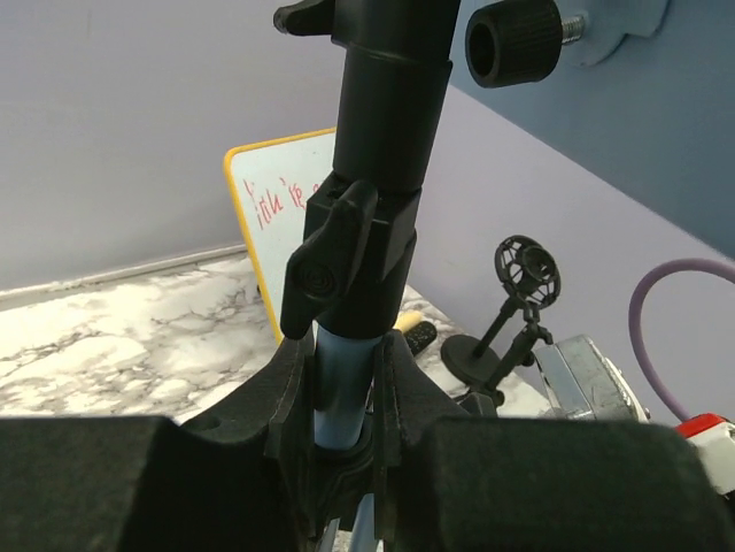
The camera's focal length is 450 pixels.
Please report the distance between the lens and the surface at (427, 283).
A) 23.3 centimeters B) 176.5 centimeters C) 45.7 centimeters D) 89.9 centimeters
D
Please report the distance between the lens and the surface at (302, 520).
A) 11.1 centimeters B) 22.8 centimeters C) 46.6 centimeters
A
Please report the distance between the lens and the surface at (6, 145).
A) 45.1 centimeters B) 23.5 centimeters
A
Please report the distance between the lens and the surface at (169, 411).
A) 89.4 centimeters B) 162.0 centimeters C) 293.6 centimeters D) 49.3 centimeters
D
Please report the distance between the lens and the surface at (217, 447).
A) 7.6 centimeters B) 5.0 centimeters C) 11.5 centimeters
B
